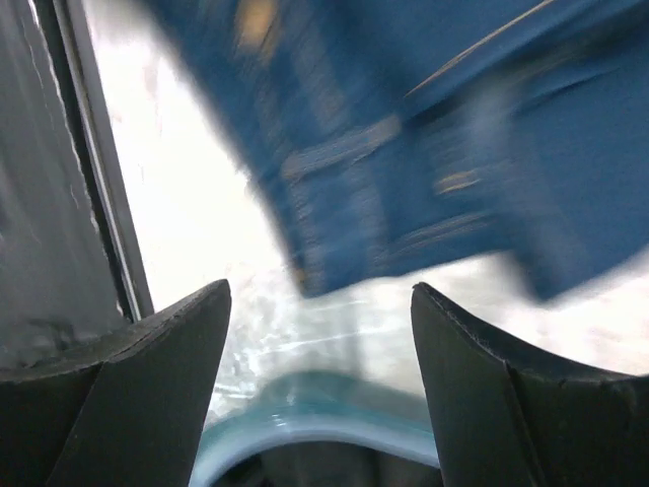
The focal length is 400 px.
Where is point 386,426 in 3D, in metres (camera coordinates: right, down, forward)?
(0.026, 0.089, 0.190)

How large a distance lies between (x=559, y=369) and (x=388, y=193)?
17.5cm

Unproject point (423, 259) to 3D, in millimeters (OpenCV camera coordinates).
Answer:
(57, 11, 250)

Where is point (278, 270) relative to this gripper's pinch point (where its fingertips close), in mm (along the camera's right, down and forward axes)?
(-28, 0, 100)

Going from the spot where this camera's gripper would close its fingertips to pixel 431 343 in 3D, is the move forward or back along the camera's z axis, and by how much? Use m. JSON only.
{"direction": "back", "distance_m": 0.031}

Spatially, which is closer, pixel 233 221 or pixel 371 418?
pixel 371 418

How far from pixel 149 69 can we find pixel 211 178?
0.07 meters

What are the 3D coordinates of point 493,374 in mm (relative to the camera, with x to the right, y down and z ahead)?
(30, 25, 73)

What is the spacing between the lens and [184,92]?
0.22 m

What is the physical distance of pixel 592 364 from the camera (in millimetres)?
278

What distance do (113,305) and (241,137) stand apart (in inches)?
5.30

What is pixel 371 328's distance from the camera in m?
0.26

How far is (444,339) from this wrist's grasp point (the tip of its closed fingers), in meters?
0.06

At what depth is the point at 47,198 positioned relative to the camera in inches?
9.00

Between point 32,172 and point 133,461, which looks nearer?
point 133,461

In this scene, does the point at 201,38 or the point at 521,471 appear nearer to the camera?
the point at 521,471

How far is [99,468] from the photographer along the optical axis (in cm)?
7.2

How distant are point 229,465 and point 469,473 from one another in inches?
5.36

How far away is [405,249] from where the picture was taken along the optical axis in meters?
0.25

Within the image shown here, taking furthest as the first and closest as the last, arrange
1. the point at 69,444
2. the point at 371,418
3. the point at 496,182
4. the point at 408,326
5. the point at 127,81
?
the point at 408,326 > the point at 496,182 > the point at 127,81 > the point at 371,418 > the point at 69,444

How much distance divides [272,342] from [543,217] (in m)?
0.19

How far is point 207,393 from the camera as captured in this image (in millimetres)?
125

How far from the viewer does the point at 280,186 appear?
9.17 inches

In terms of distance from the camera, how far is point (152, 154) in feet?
0.74

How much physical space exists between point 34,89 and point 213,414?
0.741 feet

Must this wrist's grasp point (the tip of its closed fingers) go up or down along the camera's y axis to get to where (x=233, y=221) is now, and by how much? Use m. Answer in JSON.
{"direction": "up", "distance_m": 0.030}

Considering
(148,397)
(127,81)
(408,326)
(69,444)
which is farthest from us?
(408,326)
